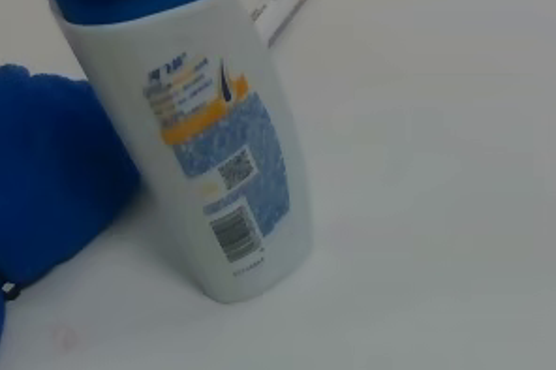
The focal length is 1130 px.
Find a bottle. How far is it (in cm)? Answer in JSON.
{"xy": [164, 42], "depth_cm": 31.8}
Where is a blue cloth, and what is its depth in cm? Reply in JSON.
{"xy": [30, 175], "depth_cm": 40.6}
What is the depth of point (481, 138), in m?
0.45
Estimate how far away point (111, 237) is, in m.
0.44
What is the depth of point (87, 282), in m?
0.43
